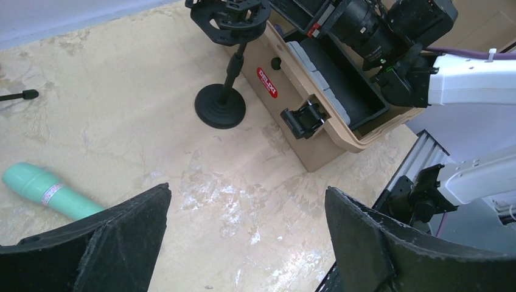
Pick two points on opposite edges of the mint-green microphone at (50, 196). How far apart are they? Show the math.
Actual span ~ 3.8 cm
Edge pixels: (46, 205), (59, 180)
Apparent span = sqrt((59 - 46)**2 + (205 - 180)**2) = 28 px
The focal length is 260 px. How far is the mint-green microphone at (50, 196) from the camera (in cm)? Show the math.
Depth = focal length * actual span / apparent span = 260 * 3.8 / 28 = 35.3 cm
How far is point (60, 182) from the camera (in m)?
0.383
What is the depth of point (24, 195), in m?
0.363
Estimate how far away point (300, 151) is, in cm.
55.5
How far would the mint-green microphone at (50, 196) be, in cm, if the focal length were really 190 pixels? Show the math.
Depth = focal length * actual span / apparent span = 190 * 3.8 / 28 = 25.8 cm
